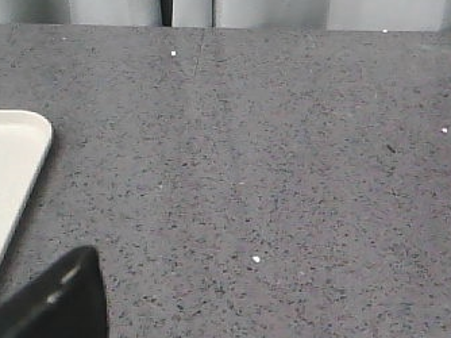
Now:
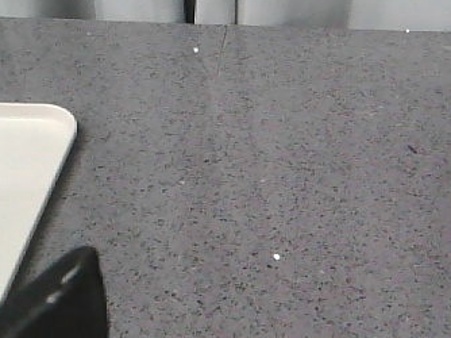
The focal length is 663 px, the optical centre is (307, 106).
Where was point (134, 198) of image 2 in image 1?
[112, 203]
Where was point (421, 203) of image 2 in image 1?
[401, 202]
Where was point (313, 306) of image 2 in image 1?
[294, 307]
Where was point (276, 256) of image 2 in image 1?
[256, 258]
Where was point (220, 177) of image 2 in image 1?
[199, 181]
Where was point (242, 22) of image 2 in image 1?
[220, 24]
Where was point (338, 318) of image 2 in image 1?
[319, 319]
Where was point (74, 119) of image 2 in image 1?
[51, 125]
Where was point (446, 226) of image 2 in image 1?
[425, 224]
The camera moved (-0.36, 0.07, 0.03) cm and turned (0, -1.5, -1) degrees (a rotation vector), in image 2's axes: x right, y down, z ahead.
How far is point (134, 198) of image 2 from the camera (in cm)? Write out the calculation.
Match in image 1: (112, 203)
Lens distortion: small
With the camera's turn undone = (112, 203) rotated by (0, 1.5, 1) degrees = (129, 199)
Shift in x = 129 - 134 = -5 px, too small to triangulate
Estimated depth ≈ 47.5 cm
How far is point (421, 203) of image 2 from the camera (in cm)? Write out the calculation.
Match in image 1: (401, 202)
Lens distortion: small
With the camera's turn undone = (401, 202) rotated by (0, 1.5, 1) degrees = (417, 204)
Shift in x = 417 - 421 = -4 px, too small to triangulate
Estimated depth ≈ 48.2 cm
